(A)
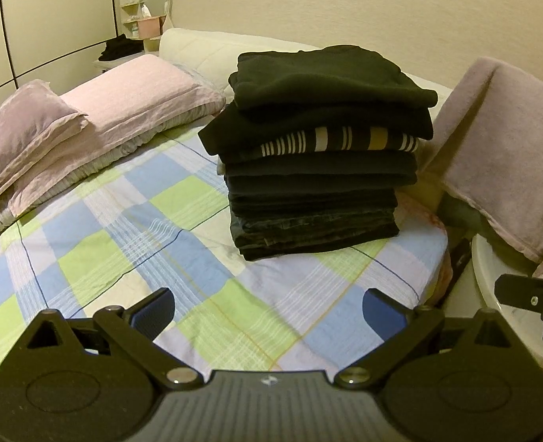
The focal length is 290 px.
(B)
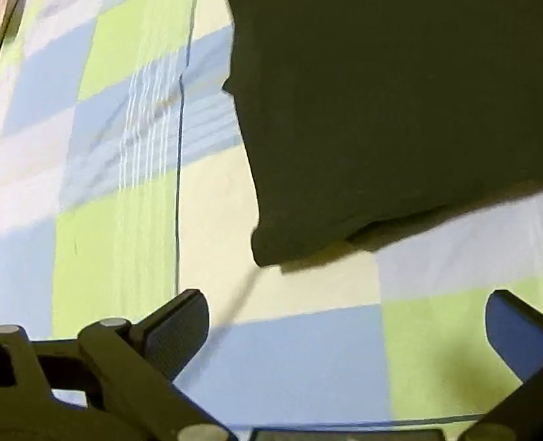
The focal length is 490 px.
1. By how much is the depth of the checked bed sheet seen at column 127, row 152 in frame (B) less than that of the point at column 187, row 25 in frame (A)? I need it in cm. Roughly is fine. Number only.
75
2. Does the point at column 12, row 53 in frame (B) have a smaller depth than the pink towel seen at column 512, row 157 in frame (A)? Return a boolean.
false
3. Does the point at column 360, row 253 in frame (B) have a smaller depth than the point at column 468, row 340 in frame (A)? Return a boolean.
false
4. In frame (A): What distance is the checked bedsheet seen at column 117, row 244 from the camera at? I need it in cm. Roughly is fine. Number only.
59
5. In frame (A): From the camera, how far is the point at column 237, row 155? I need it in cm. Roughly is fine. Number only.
41
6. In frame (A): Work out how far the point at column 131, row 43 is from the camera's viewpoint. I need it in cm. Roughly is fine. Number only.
143
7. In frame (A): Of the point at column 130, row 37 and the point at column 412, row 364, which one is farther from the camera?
point at column 130, row 37
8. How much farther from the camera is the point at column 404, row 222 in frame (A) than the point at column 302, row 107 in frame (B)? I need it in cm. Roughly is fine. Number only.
24
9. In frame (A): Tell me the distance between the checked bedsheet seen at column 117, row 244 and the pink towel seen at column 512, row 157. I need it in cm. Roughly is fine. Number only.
84
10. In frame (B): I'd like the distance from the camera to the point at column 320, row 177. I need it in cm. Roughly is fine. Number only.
34
